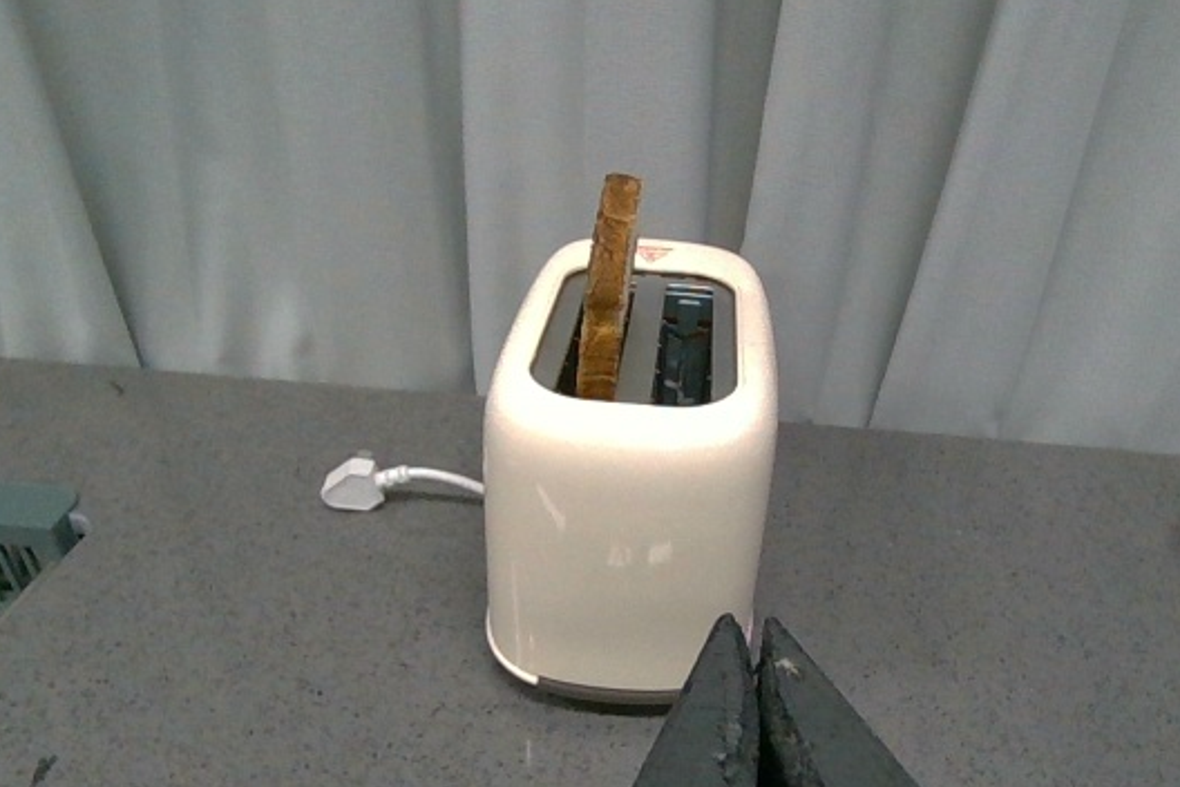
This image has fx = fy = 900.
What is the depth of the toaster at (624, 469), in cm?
38.1
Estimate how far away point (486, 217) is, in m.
0.613
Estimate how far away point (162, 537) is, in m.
0.532
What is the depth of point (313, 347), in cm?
69.3
